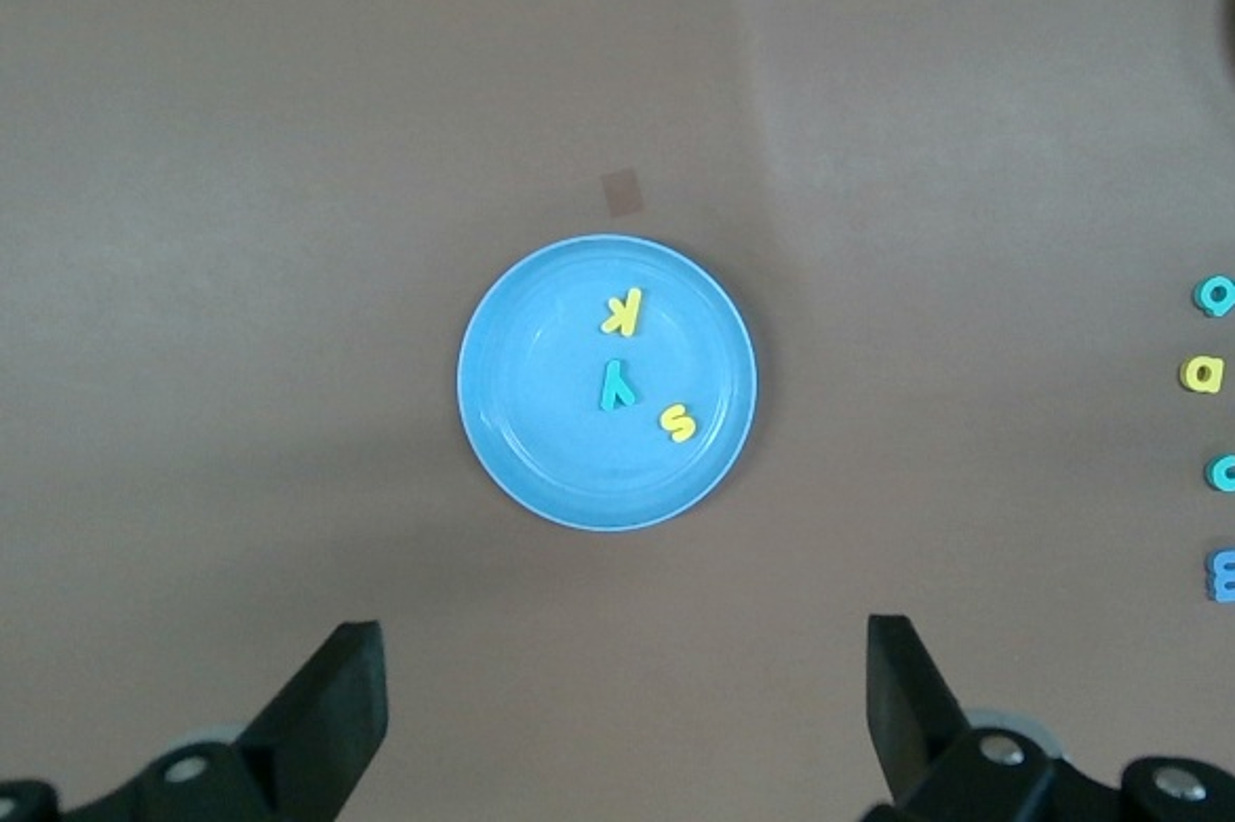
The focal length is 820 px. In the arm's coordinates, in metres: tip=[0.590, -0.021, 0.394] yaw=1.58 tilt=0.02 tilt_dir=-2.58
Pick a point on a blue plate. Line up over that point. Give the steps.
Blue plate: at (530, 412)
Where the gripper would land: (674, 376)
Error right in the picture ≈ -0.099 m
Error up in the picture ≈ -0.022 m
Picture right, in the arm's axes = (cos(yaw), sin(yaw)) = (cos(1.58), sin(1.58)) = (-0.009, 1.000)
Picture up, in the arm's axes = (-sin(yaw), cos(yaw)) = (-1.000, -0.009)
Move = error right × picture right + error up × picture up = -0.099 × (-0.009, 1.000) + (-0.022) × (-1.000, -0.009) = (0.023, -0.099) m
Target = tip + move = (0.590, -0.021) + (0.023, -0.099) = (0.613, -0.120) m
Distance to move = √(0.023² + (-0.099)²) = 0.102 m
Lined up to begin with (within 0.02 m)? 0.102 ≥ 0.02, so no
